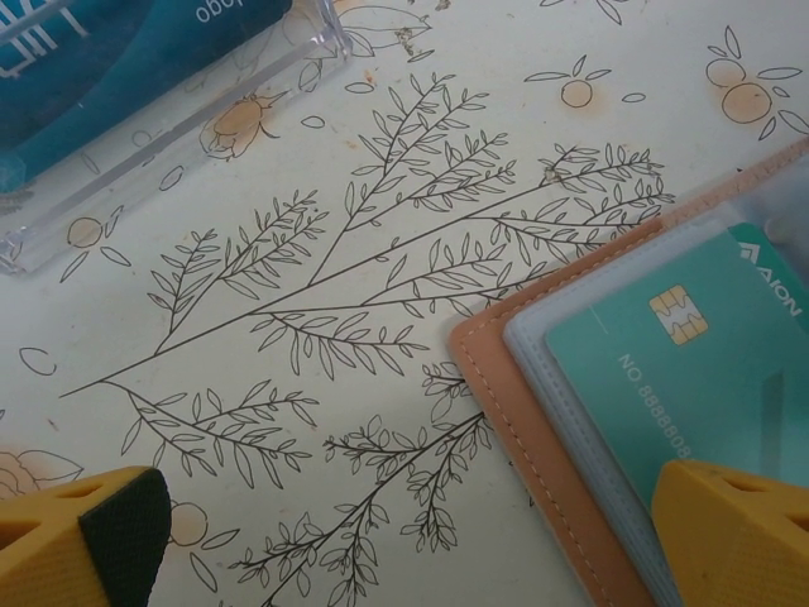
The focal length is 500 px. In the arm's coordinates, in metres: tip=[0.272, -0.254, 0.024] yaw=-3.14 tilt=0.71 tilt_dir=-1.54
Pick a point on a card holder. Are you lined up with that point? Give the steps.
Card holder: at (506, 417)
Where the gripper would land if lowered vertically: (411, 481)
Offset right in the picture ≈ 0.021 m
Offset up in the picture ≈ 0.014 m
Picture right, in the arm's axes = (cos(yaw), sin(yaw)) = (cos(-3.14), sin(-3.14)) = (-1.000, -0.002)
Picture up, in the arm's axes = (-sin(yaw), cos(yaw)) = (0.002, -1.000)
Move = offset right × picture right + offset up × picture up = 0.021 × (-1.000, -0.002) + 0.014 × (0.002, -1.000) = (-0.021, -0.014) m
New position = tip + move = (0.272, -0.254) + (-0.021, -0.014) = (0.251, -0.268) m
Distance to move = √((-0.021)² + (-0.014)²) = 0.025 m
Lined up (within 0.02 m)? 0.025 ≥ 0.02, so no
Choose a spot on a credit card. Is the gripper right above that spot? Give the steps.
Credit card: at (721, 367)
Where the gripper would land if lowered vertically: (411, 481)
Offset right in the picture ≈ 0.064 m
Offset up in the picture ≈ 0.023 m
Picture right, in the arm's axes = (cos(yaw), sin(yaw)) = (cos(-3.14), sin(-3.14)) = (-1.000, -0.002)
Picture up, in the arm's axes = (-sin(yaw), cos(yaw)) = (0.002, -1.000)
Move = offset right × picture right + offset up × picture up = 0.064 × (-1.000, -0.002) + 0.023 × (0.002, -1.000) = (-0.064, -0.023) m
New position = tip + move = (0.272, -0.254) + (-0.064, -0.023) = (0.208, -0.277) m
Distance to move = √((-0.064)² + (-0.023)²) = 0.068 m
Lined up (within 0.02 m)? 0.068 ≥ 0.02, so no
